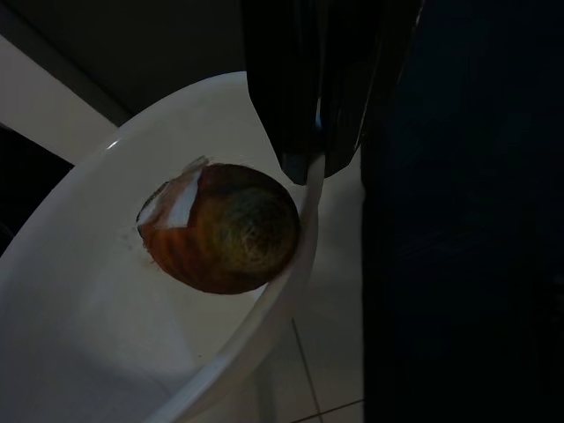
1. How far from the camera would you say point (154, 231) is?
approximately 4.0 in
2. Going by depth from the camera, is point (248, 268) the nearer one relative to point (85, 258)? (yes/no)
yes
3. distance from point (85, 258) to point (248, 268)?
approximately 5.3 in
4. Report the depth value at point (191, 235).
approximately 3.7 in
5. What distance separates point (289, 171) from point (154, 231)?
approximately 1.7 in
6. So how far is point (211, 267) from point (259, 311)?
approximately 0.7 in
